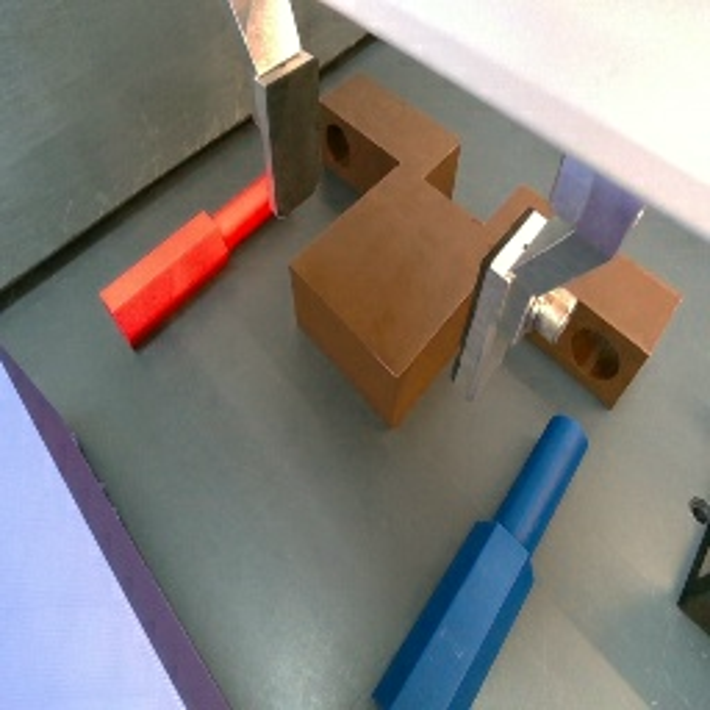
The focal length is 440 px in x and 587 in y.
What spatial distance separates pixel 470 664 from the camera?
0.122 m

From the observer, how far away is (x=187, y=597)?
0.150m

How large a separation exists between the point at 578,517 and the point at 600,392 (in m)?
0.044

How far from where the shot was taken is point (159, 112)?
238 millimetres

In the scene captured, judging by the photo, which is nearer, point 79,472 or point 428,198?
point 79,472

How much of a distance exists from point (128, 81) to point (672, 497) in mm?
290

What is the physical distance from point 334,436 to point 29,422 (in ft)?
0.332

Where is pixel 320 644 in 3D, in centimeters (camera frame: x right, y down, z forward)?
(-0.9, 7.1, 14.3)

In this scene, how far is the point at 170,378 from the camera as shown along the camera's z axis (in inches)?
7.50

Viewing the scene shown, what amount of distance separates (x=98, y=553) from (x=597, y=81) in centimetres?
12.2

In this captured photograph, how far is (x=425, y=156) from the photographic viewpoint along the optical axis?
8.17 inches

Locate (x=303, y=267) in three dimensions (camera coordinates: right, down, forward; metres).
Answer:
(-0.017, -0.028, 0.176)

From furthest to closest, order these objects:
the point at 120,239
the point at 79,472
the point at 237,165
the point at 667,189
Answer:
1. the point at 237,165
2. the point at 120,239
3. the point at 79,472
4. the point at 667,189

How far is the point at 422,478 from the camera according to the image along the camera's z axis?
168mm

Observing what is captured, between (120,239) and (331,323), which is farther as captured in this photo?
(120,239)

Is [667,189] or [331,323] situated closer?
[667,189]

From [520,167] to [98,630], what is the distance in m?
0.255

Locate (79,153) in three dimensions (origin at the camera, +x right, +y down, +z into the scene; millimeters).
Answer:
(-136, -78, 219)

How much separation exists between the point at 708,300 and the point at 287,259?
0.204 meters

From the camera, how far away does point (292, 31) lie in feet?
0.495

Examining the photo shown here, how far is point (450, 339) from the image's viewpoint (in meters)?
0.179

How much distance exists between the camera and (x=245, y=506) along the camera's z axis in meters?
0.164

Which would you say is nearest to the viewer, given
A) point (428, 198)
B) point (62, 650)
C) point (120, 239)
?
point (62, 650)
